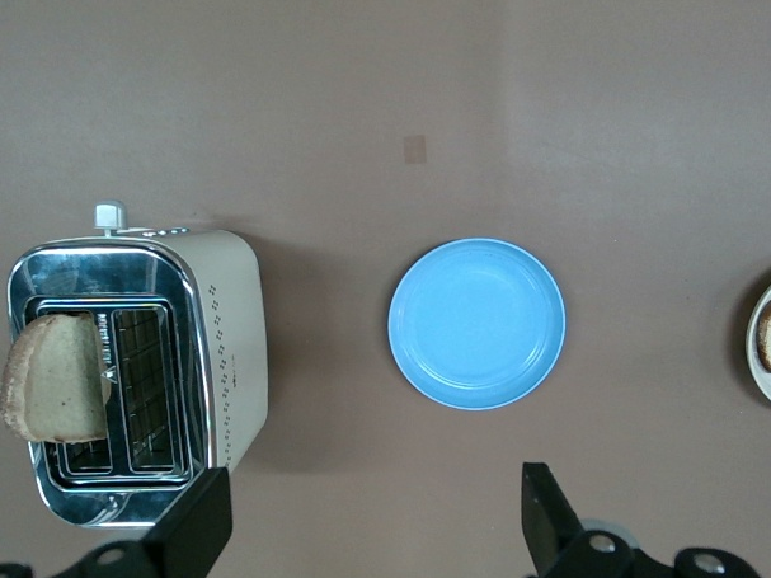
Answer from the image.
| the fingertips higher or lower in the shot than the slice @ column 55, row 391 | Lower. |
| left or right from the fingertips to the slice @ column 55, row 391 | Left. |
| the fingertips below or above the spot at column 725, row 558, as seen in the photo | Above. |
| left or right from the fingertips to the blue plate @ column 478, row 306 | Right. |
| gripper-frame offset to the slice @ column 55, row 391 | Left by 10.2 inches, down by 1.3 inches and forward by 8.0 inches. |
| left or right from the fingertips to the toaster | Left. |
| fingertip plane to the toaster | 8.7 inches. |
